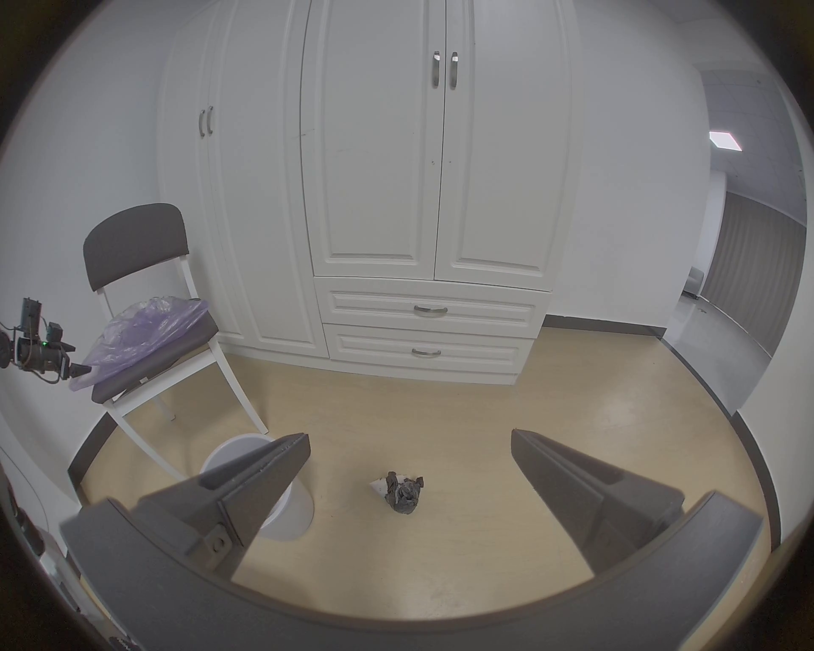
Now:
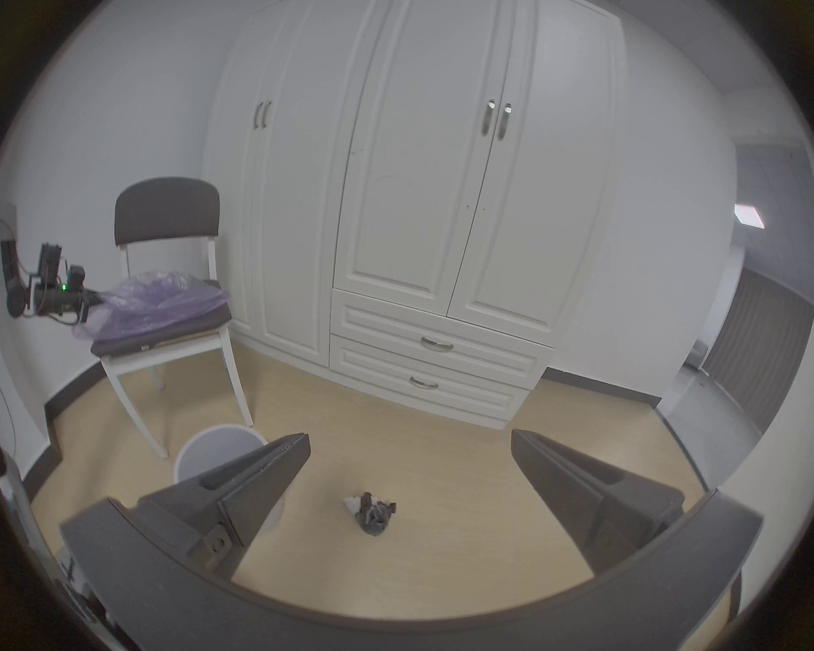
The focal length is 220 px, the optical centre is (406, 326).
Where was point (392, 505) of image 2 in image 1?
[419, 479]
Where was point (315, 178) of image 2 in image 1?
[271, 170]
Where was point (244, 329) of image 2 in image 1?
[238, 340]
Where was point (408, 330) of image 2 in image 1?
[399, 302]
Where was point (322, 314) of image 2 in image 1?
[310, 305]
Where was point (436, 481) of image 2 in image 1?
[458, 447]
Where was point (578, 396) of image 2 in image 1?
[583, 338]
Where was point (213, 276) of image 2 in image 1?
[193, 294]
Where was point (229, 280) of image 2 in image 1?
[212, 295]
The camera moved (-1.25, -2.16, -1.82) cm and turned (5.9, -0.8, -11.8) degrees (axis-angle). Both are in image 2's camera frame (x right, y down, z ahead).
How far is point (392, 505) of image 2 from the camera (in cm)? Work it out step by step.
In image 1: (419, 479)
Lens distortion: too large to triangulate
Depth by eye ≈ 46.6 cm
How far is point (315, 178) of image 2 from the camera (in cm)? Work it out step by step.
In image 1: (271, 170)
Lens distortion: too large to triangulate
Depth by eye ≈ 59.2 cm
